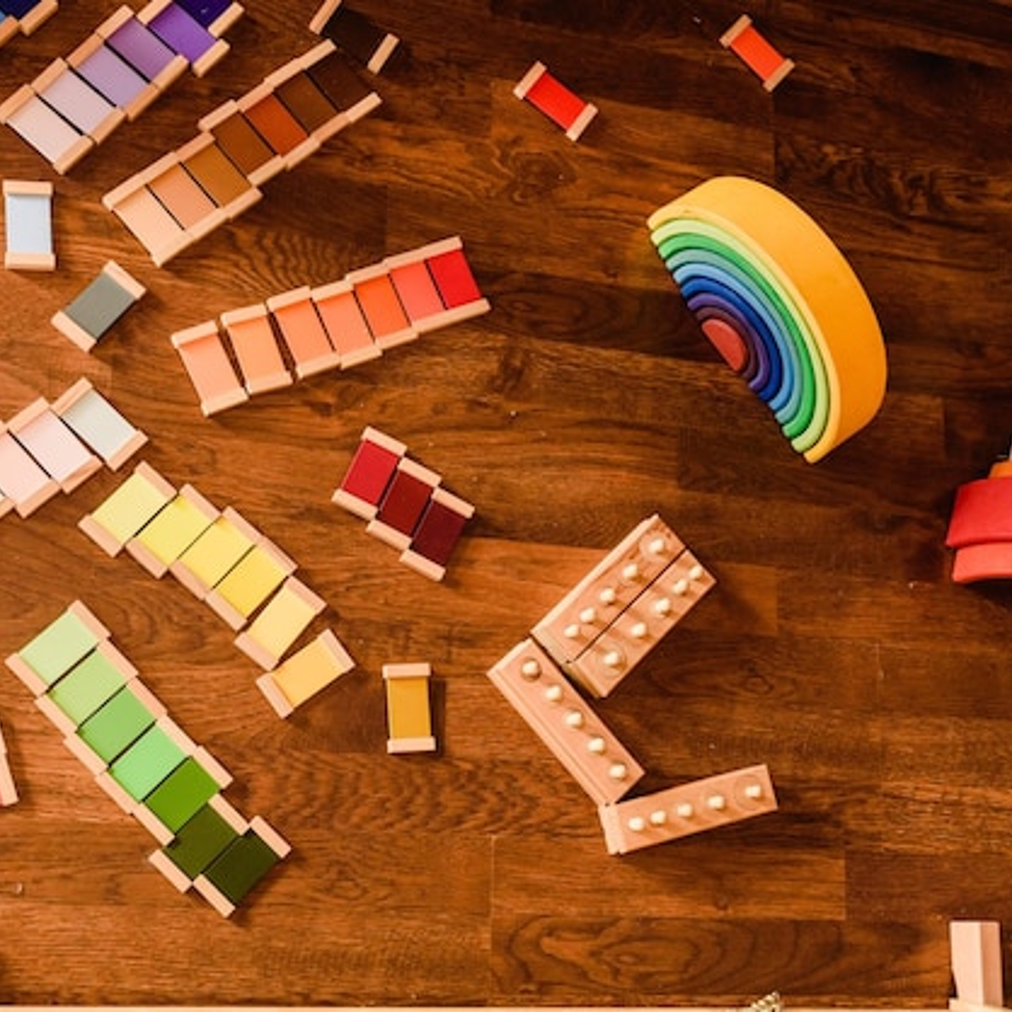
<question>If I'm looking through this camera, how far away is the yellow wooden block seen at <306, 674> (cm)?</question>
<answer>Looks like 197.5 cm.</answer>
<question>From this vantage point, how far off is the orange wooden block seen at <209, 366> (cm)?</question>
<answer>Maybe 200.2 cm.</answer>
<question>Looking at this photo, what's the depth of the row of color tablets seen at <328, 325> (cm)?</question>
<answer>The row of color tablets seen at <328, 325> sits about 202.9 cm away.</answer>
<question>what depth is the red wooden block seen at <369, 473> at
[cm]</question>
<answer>The camera is 201.3 cm from the red wooden block seen at <369, 473>.</answer>
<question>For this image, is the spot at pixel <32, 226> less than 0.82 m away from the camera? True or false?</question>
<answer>False</answer>
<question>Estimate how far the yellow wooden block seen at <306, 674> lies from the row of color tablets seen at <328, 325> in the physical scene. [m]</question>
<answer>Approximately 0.353 m.</answer>
